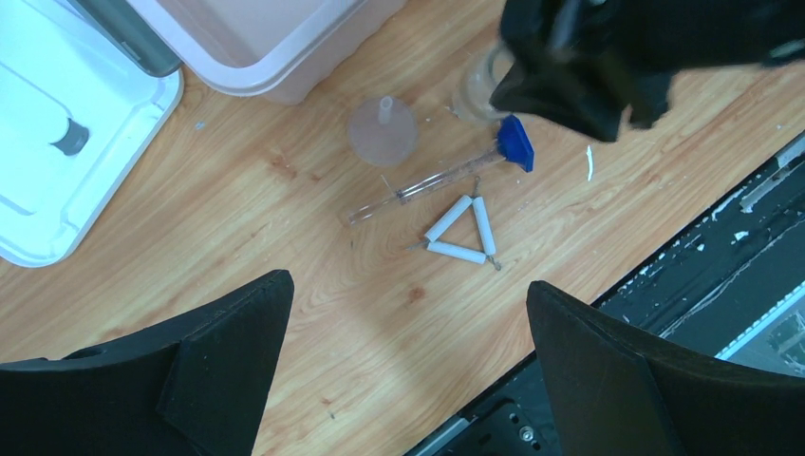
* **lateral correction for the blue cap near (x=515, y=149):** right
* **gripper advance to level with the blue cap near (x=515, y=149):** 7.9 in
